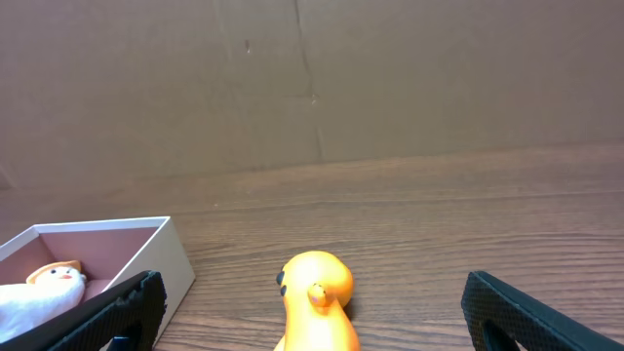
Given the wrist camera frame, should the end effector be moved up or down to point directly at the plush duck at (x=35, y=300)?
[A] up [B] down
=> B
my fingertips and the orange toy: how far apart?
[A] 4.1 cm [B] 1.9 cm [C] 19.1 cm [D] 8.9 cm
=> C
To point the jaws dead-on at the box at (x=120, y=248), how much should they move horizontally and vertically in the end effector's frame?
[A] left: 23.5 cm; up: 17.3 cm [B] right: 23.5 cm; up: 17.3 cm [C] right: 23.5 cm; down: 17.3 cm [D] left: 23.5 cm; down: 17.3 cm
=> D
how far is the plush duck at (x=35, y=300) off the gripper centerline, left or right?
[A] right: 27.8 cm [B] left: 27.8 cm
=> B
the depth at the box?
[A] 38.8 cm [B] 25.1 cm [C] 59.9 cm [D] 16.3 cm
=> A
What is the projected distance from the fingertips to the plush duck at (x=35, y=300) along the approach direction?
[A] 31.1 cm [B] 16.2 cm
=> B
